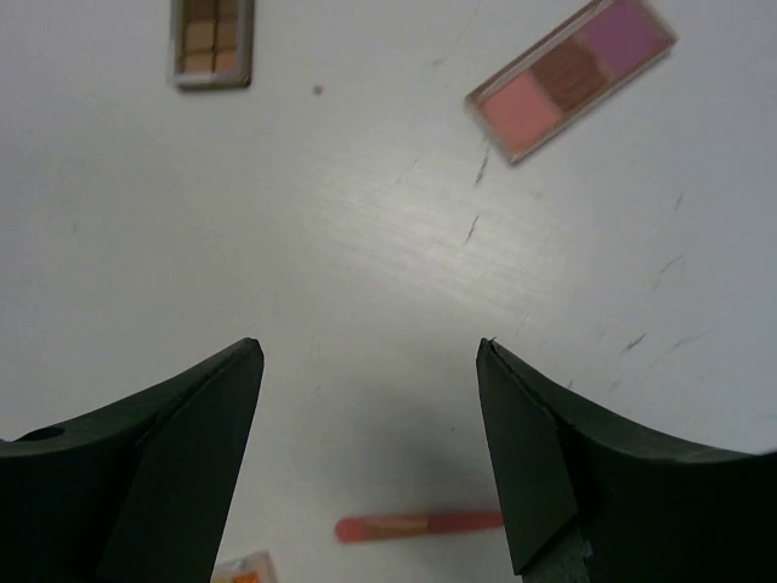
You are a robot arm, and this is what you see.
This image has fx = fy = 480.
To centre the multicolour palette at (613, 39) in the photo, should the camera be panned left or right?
Right
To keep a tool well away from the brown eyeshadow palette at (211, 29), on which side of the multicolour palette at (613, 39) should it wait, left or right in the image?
Right
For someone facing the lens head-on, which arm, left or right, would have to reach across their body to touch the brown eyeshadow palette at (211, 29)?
Left
